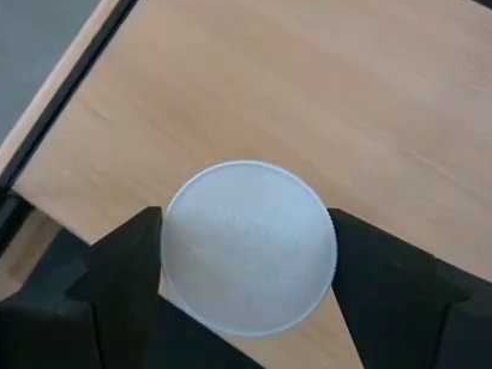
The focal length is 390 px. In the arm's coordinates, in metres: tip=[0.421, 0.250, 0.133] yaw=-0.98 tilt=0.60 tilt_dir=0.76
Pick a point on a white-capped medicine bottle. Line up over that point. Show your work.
White-capped medicine bottle: at (250, 246)
Where the gripper would land: (244, 224)
Gap right in the image ≈ 0.001 m
Gap up in the image ≈ -0.006 m
Image right, in the arm's axes = (cos(yaw), sin(yaw)) = (cos(-0.98), sin(-0.98)) = (0.557, -0.830)
Image up, in the arm's axes = (-sin(yaw), cos(yaw)) = (0.830, 0.557)
Move = gap right · image right + gap up · image up = 0.001 · (0.557, -0.830) + (-0.006) · (0.830, 0.557) = (-0.004, -0.004) m
Target = tip + move = (0.421, 0.250) + (-0.004, -0.004) = (0.417, 0.246) m
Length of the move = √((-0.004)² + (-0.004)²) = 0.006 m
Lined up before the move (within 0.02 m)? 0.006 < 0.02, so yes
